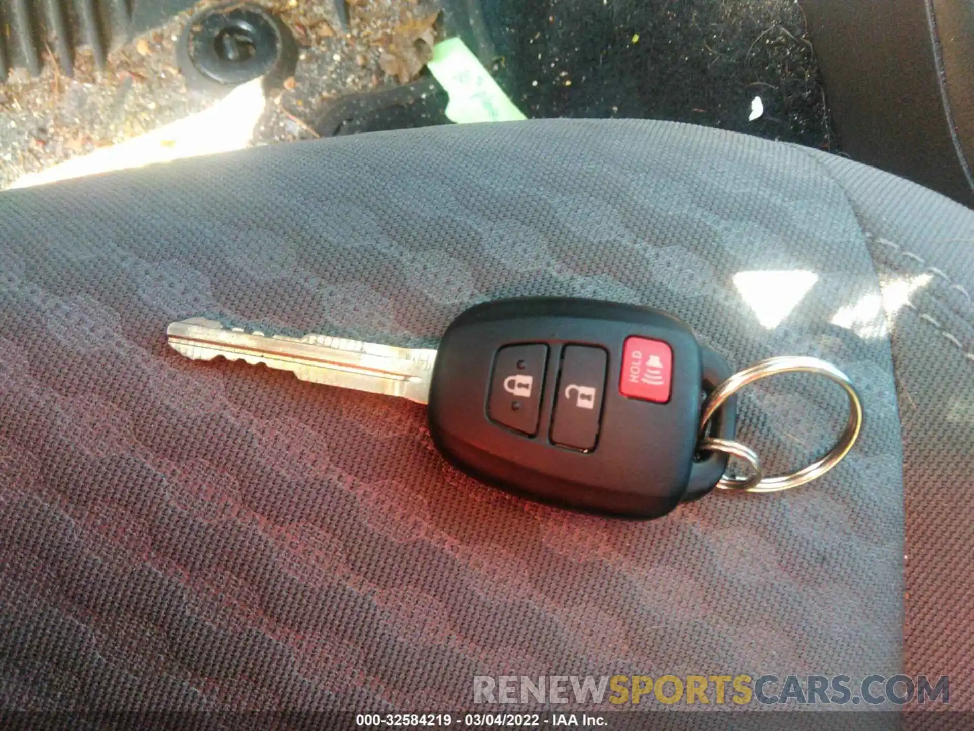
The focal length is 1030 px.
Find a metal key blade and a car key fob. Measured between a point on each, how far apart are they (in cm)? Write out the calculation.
Metal key blade: pixel (313, 357), depth ≈ 18.6 cm
Car key fob: pixel (578, 403), depth ≈ 17.6 cm
Gap in the image plane ≈ 4.8 cm
Depth gap = 18.6 - 17.6 = 1.0 cm
Distance = sqrt(gap in the image plane^2 + depth gap^2) = sqrt(4.8^2 + 1.0^2) = 4.9 cm
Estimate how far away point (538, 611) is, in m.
0.186
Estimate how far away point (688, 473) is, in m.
0.175
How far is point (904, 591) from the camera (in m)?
0.187
